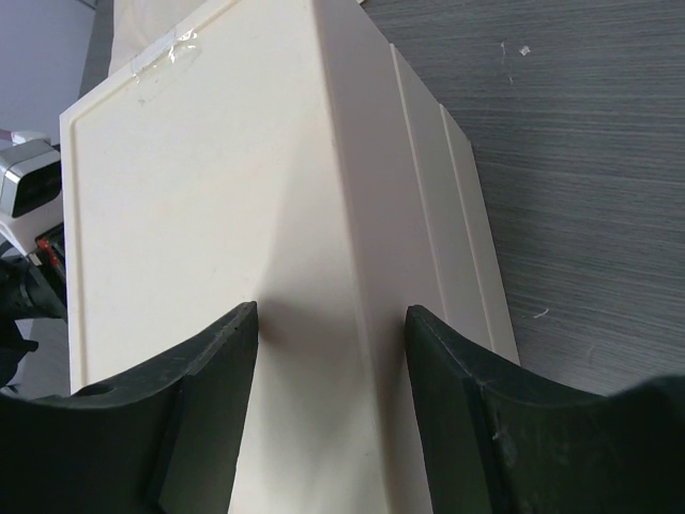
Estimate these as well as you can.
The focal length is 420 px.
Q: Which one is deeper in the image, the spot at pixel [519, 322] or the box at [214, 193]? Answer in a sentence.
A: That would be the spot at pixel [519, 322].
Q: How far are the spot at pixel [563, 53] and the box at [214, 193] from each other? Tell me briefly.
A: Roughly 30.3 centimetres in a straight line.
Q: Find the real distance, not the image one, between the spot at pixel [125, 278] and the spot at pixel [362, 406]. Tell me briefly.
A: Just about 12.8 centimetres.
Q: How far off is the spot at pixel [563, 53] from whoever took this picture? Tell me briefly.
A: 32.0 centimetres or so.
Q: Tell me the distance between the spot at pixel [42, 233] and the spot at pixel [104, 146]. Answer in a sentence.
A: My estimate is 14.0 centimetres.
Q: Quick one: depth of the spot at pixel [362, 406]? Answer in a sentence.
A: I'd estimate 11.9 centimetres.
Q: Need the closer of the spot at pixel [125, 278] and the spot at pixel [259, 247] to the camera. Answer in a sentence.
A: That would be the spot at pixel [259, 247].
